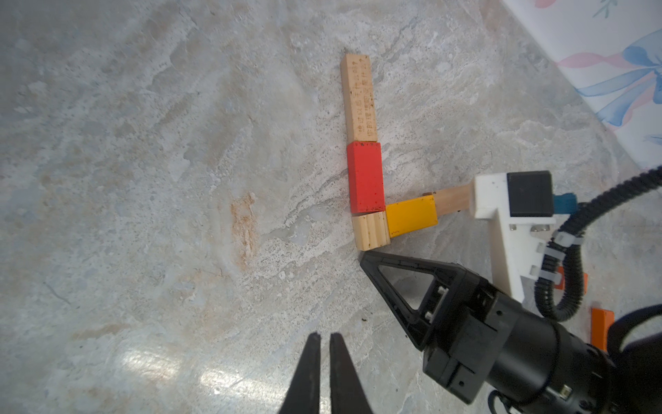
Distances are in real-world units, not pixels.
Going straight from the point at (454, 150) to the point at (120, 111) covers 313 mm.
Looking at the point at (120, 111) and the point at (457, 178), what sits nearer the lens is the point at (120, 111).
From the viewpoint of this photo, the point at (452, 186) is 268 mm away.
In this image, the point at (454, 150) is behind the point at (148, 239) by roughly 110 mm.
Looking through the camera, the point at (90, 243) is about 150 mm away.
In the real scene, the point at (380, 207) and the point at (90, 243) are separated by 214 mm, point to point.
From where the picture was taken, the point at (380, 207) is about 213 mm away.
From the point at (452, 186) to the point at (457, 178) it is 12 mm.
